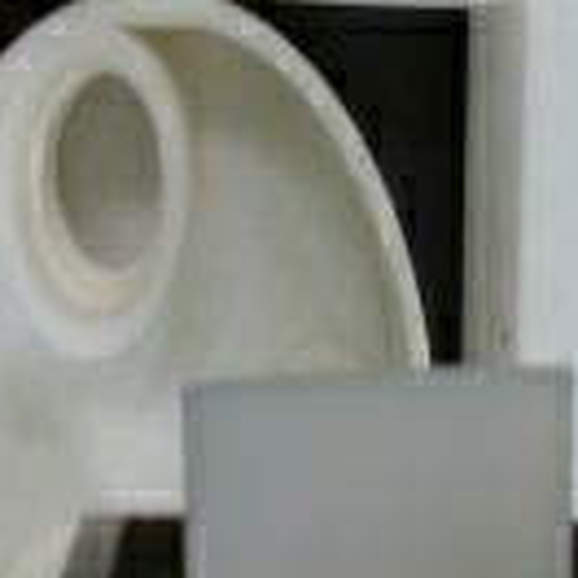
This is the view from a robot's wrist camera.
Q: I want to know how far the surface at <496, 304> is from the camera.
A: 0.150 meters
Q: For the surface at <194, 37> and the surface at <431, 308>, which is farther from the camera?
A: The surface at <431, 308>
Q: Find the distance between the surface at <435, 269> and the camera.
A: 0.167 meters
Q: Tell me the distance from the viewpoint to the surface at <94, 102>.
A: 0.144 meters
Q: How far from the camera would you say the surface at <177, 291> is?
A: 0.151 meters
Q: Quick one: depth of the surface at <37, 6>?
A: 0.149 meters
